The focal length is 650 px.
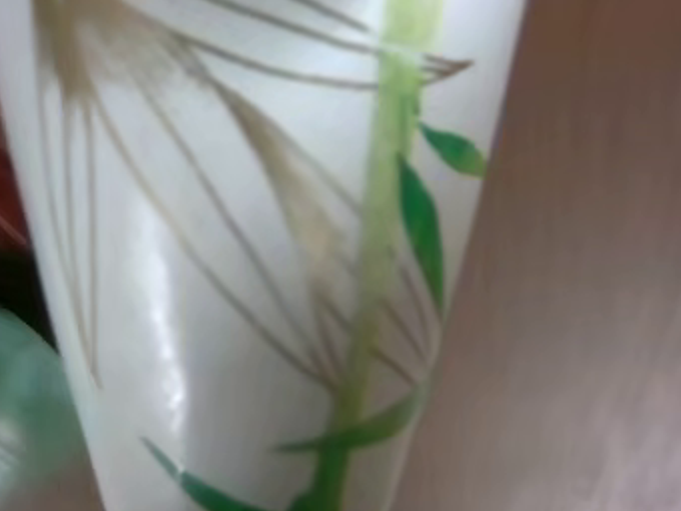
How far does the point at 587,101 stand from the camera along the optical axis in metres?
0.120

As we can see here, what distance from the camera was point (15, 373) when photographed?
113 mm

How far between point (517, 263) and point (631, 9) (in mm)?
48

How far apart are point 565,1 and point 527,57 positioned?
11 mm

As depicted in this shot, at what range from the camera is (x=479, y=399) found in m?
0.133

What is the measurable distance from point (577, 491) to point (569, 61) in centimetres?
8.3

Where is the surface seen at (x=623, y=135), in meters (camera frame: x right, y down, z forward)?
(0.049, -0.021, 0.121)

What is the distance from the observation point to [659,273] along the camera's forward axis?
127mm

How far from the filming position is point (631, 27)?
0.383 feet

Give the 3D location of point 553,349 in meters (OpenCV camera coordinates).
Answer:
(0.039, 0.018, 0.131)

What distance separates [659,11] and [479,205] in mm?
44

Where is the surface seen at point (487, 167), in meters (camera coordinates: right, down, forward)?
(0.026, -0.016, 0.122)

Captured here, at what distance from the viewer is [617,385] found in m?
0.133

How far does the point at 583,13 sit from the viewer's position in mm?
116

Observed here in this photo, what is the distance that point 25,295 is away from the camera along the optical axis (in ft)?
0.383

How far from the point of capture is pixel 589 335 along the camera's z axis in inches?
5.12
